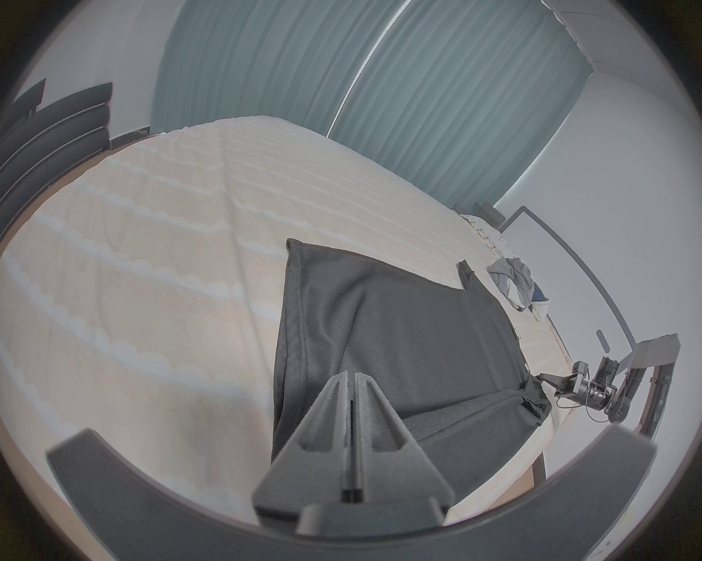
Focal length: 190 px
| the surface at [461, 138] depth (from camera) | 1193 mm. |
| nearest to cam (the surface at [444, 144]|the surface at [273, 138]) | The surface at [273, 138]. |
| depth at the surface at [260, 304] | 163 mm. |
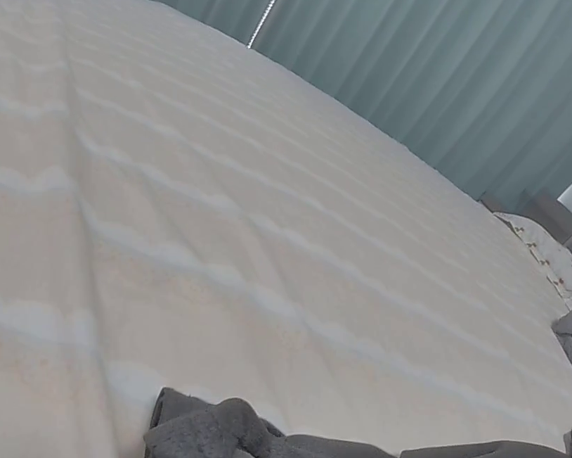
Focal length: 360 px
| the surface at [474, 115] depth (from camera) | 1610 mm. |
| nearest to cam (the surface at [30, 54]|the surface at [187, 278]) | The surface at [187, 278]. |
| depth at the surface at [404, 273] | 362 mm. |
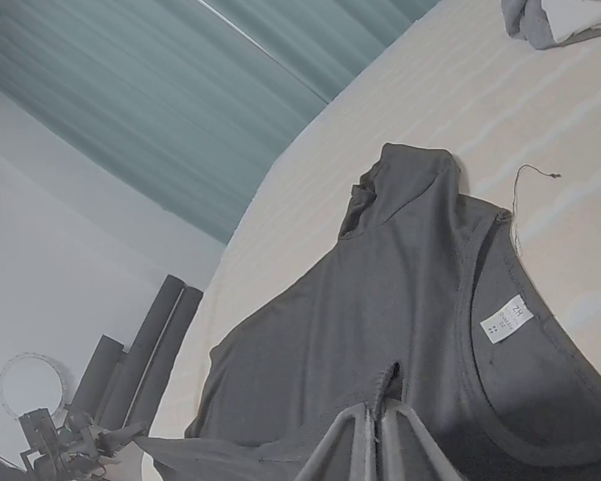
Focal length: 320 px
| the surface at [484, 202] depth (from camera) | 234 mm. |
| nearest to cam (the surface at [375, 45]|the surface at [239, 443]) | The surface at [239, 443]. |
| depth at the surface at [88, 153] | 2327 mm. |
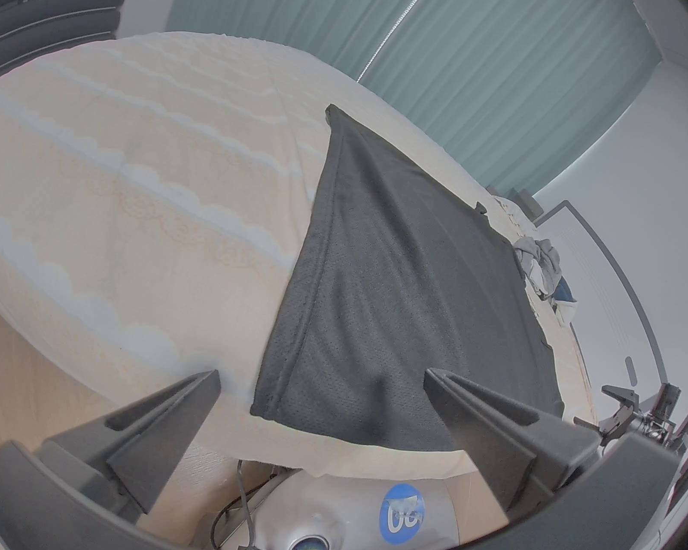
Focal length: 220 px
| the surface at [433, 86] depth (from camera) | 1177 mm. |
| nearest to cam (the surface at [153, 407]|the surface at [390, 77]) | The surface at [153, 407]. |
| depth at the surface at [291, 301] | 115 mm. |
